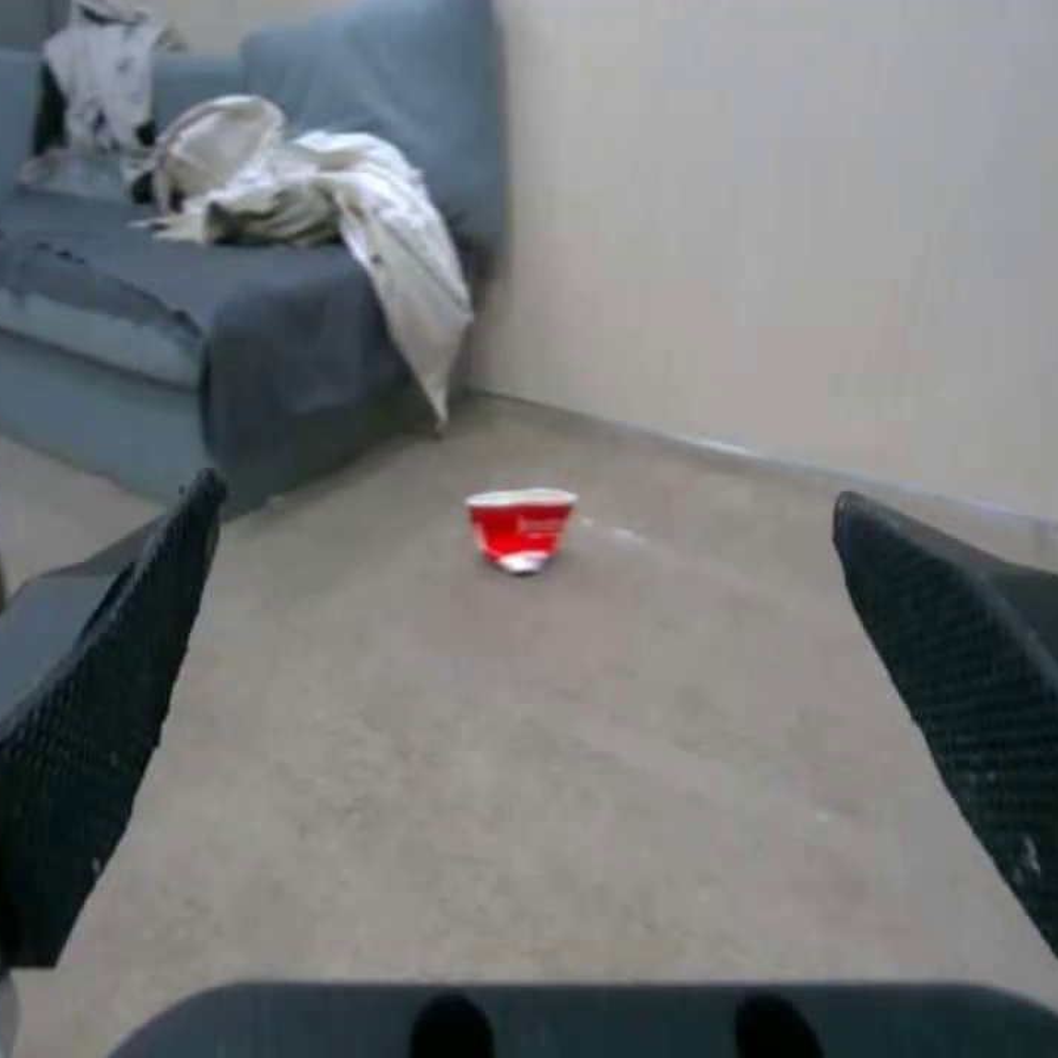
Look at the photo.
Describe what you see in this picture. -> A squashed red and white paper cup is on a bare beige floor between my two dark gripper fingers, with a blue-grey sofa draped in crumpled cloth by a pale wall behind it.
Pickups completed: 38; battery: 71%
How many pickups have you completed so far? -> 38 pickups
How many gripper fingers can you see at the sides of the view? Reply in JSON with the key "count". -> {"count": 2}
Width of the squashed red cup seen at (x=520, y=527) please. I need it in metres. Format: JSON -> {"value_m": 0.128}
